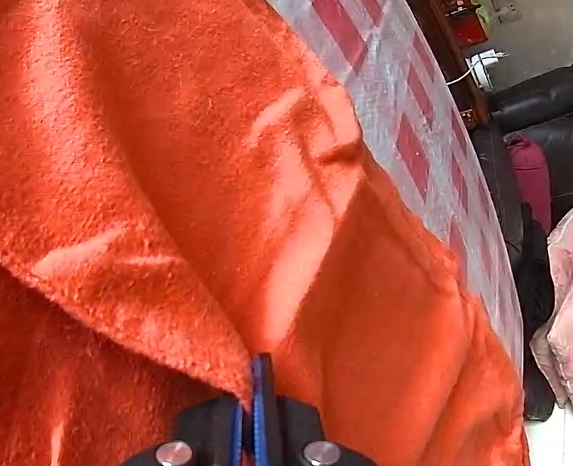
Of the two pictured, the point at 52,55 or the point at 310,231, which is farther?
the point at 310,231

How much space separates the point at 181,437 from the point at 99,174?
62mm

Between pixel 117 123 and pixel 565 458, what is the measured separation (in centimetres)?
154.9

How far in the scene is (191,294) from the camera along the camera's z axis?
105 mm

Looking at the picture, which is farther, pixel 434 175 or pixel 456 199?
pixel 456 199

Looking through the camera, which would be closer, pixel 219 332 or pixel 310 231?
pixel 219 332

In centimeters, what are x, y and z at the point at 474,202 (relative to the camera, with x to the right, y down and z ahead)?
(23.1, -4.0, 50.4)

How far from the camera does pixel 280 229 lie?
14.8 centimetres

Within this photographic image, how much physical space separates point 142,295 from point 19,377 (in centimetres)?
3.5

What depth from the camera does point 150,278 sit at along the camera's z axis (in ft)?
0.324

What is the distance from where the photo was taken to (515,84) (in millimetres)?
1379

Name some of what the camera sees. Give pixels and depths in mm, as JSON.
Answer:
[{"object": "red-and-white checked sheet", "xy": [385, 28], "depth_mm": 363}, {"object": "orange pants", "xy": [83, 134], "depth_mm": 97}]

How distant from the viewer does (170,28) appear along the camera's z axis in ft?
0.440

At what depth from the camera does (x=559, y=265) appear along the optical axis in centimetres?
109.1

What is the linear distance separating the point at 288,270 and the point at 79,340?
0.235ft

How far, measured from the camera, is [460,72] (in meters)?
1.039

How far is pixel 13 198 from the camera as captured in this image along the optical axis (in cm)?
8.5

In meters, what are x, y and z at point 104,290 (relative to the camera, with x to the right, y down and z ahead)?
(-0.041, 0.013, 0.092)
